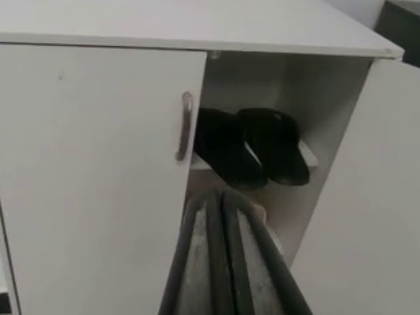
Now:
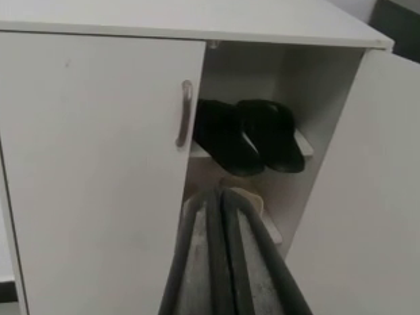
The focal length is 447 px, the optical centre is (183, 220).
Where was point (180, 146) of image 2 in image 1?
[180, 160]
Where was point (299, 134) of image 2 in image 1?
[303, 144]
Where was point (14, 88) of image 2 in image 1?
[4, 101]
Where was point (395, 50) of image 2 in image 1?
[404, 59]
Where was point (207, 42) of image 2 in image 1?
[208, 53]
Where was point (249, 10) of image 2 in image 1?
[252, 17]
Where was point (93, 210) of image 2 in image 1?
[90, 225]
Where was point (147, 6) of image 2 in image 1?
[145, 13]
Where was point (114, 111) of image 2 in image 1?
[110, 124]
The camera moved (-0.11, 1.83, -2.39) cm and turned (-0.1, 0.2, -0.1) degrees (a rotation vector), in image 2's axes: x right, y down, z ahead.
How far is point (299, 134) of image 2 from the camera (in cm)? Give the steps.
Same point in image 1: (303, 144)
Lens distortion: small
Without the rotation = (303, 144) rotated by (0.1, -0.2, 0.1) degrees = (301, 143)
Shift in y = 143 - 134 = 9 px, too small to triangulate
Estimated depth ≈ 70.1 cm
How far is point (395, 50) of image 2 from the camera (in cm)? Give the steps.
Same point in image 1: (404, 59)
Lens distortion: small
Without the rotation = (404, 59) rotated by (0.1, -0.2, 0.1) degrees = (402, 59)
Shift in y = 59 - 50 = 9 px, too small to triangulate
Estimated depth ≈ 70.6 cm
